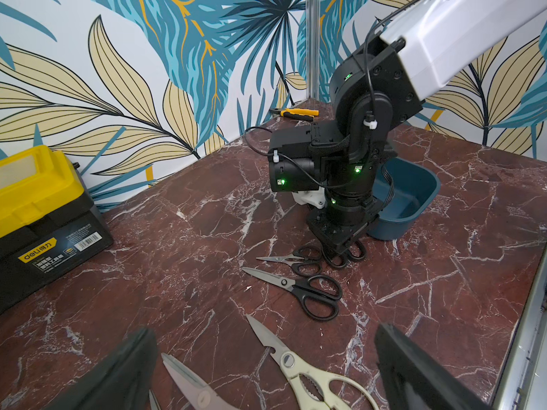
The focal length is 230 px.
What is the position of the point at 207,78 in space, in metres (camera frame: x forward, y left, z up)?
(0.636, 0.188, 0.333)

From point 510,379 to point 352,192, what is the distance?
27.0 cm

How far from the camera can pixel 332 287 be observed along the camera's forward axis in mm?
372

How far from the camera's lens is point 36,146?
423 mm

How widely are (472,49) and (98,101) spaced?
0.630m

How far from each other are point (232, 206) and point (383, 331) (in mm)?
452

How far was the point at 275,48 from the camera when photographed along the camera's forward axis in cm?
75.0

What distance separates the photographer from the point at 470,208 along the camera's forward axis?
1.489 ft

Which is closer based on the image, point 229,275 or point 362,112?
point 362,112

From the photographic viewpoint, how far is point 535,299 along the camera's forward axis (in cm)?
33.2

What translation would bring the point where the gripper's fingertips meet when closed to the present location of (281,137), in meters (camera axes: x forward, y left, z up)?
(0.173, -0.012, 0.123)

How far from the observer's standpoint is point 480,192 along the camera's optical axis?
1.569ft

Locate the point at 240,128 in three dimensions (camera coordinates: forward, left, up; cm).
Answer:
(78.0, 11.5, 24.4)

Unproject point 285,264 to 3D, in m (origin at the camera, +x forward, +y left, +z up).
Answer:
(0.408, -0.021, -0.098)

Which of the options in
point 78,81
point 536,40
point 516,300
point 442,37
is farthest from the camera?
point 536,40

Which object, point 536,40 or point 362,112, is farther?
point 536,40

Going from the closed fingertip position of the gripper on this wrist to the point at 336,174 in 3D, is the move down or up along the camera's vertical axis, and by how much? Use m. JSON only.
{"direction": "up", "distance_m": 0.083}

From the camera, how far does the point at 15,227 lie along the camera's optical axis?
1.113 feet

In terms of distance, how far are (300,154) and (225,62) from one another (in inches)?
21.16

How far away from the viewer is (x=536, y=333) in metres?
0.306

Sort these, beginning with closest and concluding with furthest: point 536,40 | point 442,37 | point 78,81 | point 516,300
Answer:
point 442,37, point 516,300, point 78,81, point 536,40

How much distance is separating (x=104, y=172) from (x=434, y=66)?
65.3 cm

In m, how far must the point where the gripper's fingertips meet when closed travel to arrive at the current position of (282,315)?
0.276

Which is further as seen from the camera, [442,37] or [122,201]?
[122,201]

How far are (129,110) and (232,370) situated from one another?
560mm

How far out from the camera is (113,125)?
525 mm

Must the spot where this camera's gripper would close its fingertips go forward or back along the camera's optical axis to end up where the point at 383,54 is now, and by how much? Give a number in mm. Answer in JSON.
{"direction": "forward", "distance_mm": 99}
